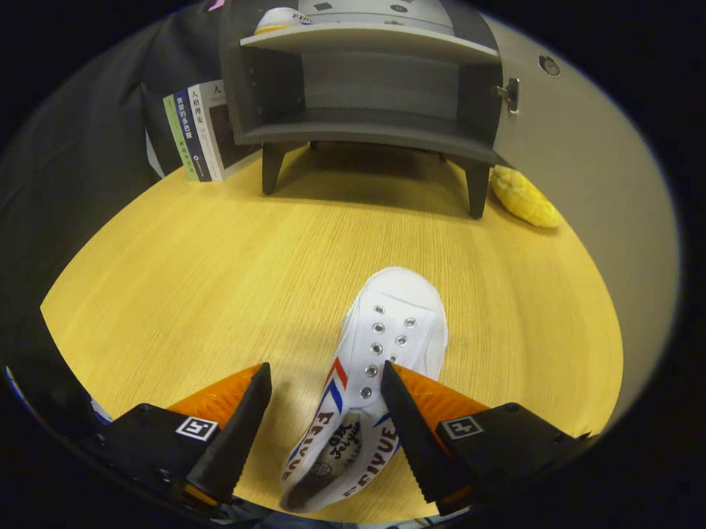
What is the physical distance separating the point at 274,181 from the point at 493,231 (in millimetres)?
321

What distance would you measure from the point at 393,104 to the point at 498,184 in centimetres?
28.1

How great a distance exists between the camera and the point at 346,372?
0.134m

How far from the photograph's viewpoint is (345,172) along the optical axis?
372 millimetres

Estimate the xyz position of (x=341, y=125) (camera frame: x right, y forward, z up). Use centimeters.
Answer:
(-0.9, 25.1, 19.8)

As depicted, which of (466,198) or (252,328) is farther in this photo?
(466,198)

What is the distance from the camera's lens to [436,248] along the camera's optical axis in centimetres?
26.4

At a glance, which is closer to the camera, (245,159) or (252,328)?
(252,328)

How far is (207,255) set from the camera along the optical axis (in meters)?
0.256

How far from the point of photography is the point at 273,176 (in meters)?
0.318

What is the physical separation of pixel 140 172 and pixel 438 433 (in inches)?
42.05

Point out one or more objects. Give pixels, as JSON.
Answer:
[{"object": "plain beige panel", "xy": [597, 191]}, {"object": "metal hinge", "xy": [507, 94]}, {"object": "round fitting", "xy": [548, 65]}]

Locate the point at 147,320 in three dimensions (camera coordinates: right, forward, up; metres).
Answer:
(-0.232, 0.192, -0.071)

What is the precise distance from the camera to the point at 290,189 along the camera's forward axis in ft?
1.112

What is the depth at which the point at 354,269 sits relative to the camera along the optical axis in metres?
0.244

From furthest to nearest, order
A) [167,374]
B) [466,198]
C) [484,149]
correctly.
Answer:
[466,198] → [484,149] → [167,374]

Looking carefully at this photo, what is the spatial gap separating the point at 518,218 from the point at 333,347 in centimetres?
34.5

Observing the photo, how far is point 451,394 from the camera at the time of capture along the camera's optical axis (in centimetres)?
9.8
